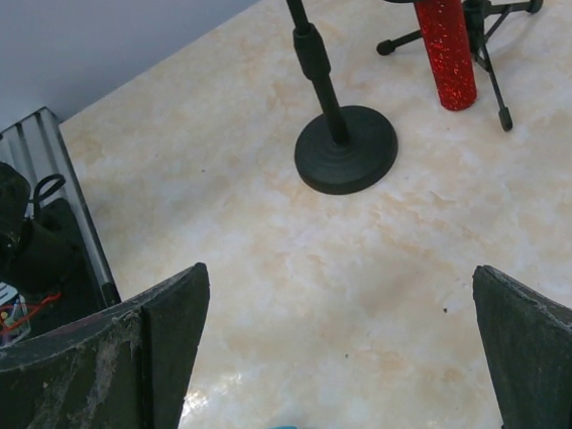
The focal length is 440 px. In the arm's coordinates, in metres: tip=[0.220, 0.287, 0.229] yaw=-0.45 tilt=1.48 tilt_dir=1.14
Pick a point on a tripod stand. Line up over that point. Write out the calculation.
Tripod stand: at (478, 8)
Where the gripper would land: (406, 404)
Gap right in the picture ≈ 0.106 m
Gap up in the picture ≈ 0.346 m
Picture right, in the arm's axes = (cos(yaw), sin(yaw)) = (cos(-0.45), sin(-0.45)) = (0.900, -0.435)
Picture up, in the arm's axes = (-sin(yaw), cos(yaw)) = (0.435, 0.900)
Move = gap right · picture right + gap up · picture up = 0.106 · (0.900, -0.435) + 0.346 · (0.435, 0.900) = (0.246, 0.265) m
Target = tip + move = (0.220, 0.287) + (0.246, 0.265) = (0.466, 0.552) m
Distance to move = √(0.246² + 0.265²) = 0.362 m
Lined up before the move (within 0.02 m)? 0.362 ≥ 0.02, so no
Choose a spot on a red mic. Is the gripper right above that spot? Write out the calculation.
Red mic: at (439, 13)
Where the gripper would land: (406, 404)
Gap right in the picture ≈ 0.061 m
Gap up in the picture ≈ 0.276 m
Picture right, in the arm's axes = (cos(yaw), sin(yaw)) = (cos(-0.45), sin(-0.45)) = (0.900, -0.435)
Picture up, in the arm's axes = (-sin(yaw), cos(yaw)) = (0.435, 0.900)
Move = gap right · picture right + gap up · picture up = 0.061 · (0.900, -0.435) + 0.276 · (0.435, 0.900) = (0.175, 0.222) m
Target = tip + move = (0.220, 0.287) + (0.175, 0.222) = (0.395, 0.509) m
Distance to move = √(0.175² + 0.222²) = 0.283 m
Lined up (within 0.02 m)? 0.283 ≥ 0.02, so no
